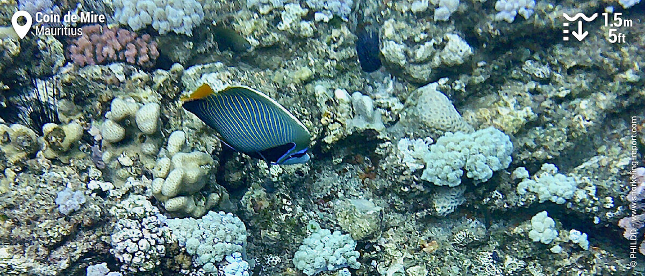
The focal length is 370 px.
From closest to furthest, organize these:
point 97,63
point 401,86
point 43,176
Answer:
point 43,176
point 97,63
point 401,86

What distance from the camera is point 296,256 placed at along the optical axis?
8.25 ft

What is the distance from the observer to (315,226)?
2633mm

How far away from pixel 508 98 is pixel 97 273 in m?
2.98

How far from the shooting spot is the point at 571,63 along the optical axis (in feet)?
9.21

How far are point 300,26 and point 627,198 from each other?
264cm

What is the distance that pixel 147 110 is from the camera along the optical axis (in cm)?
217

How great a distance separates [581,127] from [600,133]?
0.23m

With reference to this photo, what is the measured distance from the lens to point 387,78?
3.05 meters

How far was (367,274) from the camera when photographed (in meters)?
2.64

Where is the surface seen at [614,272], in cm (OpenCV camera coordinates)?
(207, 95, 260)

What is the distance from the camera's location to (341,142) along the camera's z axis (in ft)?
8.71

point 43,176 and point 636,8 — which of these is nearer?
point 43,176

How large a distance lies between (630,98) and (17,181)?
4.10 metres

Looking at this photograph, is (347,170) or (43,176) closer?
(43,176)

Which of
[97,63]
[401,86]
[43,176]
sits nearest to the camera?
[43,176]

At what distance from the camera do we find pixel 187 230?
7.02ft

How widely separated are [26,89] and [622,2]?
4.13 m

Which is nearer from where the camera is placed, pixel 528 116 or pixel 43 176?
pixel 43 176

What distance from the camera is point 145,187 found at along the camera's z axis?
7.32 ft

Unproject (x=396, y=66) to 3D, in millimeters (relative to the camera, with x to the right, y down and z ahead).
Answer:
(596, -572, 2951)

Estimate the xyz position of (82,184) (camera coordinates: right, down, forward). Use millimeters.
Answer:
(-1414, 272, 2158)

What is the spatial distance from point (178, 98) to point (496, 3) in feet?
7.92
